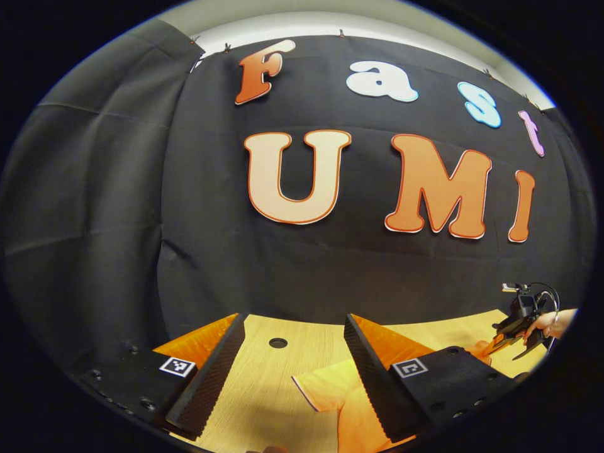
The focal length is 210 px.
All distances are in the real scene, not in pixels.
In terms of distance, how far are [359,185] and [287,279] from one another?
0.423m

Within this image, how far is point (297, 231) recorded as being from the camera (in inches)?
25.00

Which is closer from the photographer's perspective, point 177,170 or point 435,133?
point 435,133

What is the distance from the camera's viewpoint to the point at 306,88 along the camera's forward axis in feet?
1.780

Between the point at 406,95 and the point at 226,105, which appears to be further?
the point at 226,105

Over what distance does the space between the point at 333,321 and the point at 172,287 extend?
61.2cm

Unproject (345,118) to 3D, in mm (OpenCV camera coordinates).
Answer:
(139, -385, 539)

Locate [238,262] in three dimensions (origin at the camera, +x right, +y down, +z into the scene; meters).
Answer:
(-0.233, 0.147, 0.699)

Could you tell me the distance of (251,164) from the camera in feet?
2.078

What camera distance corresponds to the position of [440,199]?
0.509m

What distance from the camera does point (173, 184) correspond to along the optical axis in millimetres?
567

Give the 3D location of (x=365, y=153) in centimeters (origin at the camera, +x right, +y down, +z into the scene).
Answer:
(18.9, -24.9, 54.5)

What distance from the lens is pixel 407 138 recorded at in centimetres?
49.8

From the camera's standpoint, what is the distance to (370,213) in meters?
0.575

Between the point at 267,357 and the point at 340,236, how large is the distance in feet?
1.563

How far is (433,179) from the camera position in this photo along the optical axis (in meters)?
0.503

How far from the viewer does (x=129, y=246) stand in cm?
43.3

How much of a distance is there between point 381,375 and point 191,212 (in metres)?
0.696

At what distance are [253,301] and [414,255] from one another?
61.9 centimetres

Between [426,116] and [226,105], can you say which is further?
[226,105]

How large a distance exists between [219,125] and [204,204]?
1.141 ft
